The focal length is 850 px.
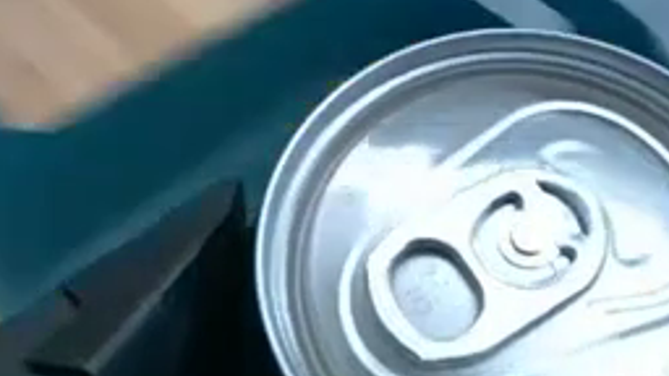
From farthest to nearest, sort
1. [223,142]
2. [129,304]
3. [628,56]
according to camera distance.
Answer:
[223,142] → [628,56] → [129,304]

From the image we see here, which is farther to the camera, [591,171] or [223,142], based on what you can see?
[223,142]

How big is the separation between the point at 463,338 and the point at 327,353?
13 millimetres

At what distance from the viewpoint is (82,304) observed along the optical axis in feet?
0.250

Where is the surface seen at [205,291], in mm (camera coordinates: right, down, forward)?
(-11, 9, 79)

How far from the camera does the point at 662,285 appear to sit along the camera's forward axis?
8.4 cm

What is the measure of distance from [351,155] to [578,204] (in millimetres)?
25

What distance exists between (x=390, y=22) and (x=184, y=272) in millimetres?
392

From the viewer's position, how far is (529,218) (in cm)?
8.7

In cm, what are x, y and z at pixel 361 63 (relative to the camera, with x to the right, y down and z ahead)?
(1.7, -7.1, 47.5)

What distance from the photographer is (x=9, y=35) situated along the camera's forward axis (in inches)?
19.22

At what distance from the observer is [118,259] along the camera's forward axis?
3.37 inches

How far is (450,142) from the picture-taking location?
0.095 m

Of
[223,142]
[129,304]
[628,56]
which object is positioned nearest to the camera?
[129,304]

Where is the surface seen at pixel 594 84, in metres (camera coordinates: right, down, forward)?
(0.031, -0.012, 0.096)

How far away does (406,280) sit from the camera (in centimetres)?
8.7

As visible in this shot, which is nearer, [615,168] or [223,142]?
[615,168]

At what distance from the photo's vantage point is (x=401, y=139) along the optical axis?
95 mm

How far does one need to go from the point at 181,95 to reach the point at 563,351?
329mm

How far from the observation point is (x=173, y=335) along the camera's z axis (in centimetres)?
7.1

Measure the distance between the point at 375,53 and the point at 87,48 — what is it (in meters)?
0.161
